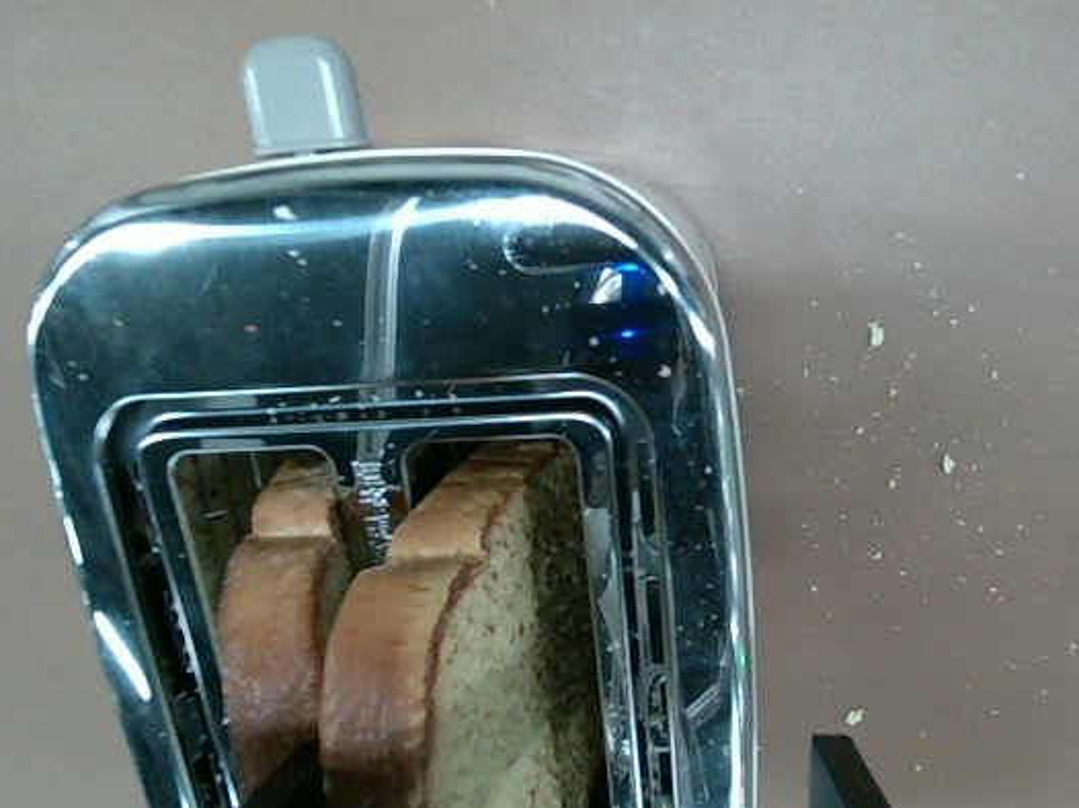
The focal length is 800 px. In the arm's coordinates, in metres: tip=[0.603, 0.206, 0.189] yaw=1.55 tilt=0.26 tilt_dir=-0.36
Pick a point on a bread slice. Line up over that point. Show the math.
Bread slice: at (460, 708)
Where the gripper would land: (594, 678)
Error right in the image ≈ -0.018 m
Error up in the image ≈ 0.024 m (measured in the arm's xy plane; from this camera angle, the point appears below the landing spot)
Image right, in the arm's axes = (cos(yaw), sin(yaw)) = (cos(1.55), sin(1.55)) = (0.021, 1.000)
Image up, in the arm's axes = (-sin(yaw), cos(yaw)) = (-1.000, 0.021)
Move = error right · image right + error up · image up = -0.018 · (0.021, 1.000) + 0.024 · (-1.000, 0.021) = (-0.024, -0.017) m
New position = tip + move = (0.603, 0.206) + (-0.024, -0.017) = (0.579, 0.189) m
Length of the move = √((-0.024)² + (-0.017)²) = 0.029 m
Lined up already (within 0.02 m)? 0.029 ≥ 0.02, so no
